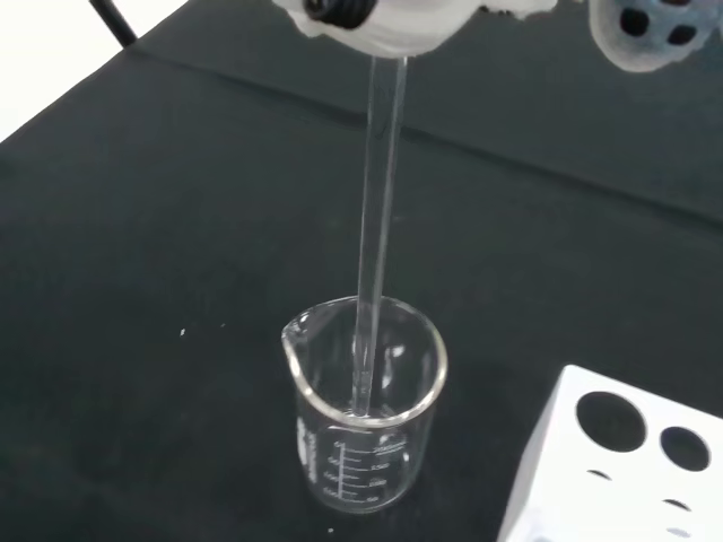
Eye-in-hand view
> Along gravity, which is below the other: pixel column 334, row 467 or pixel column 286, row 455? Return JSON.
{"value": "pixel column 286, row 455"}
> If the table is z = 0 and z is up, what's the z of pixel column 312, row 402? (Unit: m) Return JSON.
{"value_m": 0.095}
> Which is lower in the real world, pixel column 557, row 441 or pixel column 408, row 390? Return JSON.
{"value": "pixel column 408, row 390"}
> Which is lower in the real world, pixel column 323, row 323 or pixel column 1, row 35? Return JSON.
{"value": "pixel column 1, row 35"}
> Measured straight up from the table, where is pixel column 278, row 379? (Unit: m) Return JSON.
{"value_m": 0.000}
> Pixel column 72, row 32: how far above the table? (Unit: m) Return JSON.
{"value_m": 0.016}
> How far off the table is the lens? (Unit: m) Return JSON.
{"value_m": 0.340}
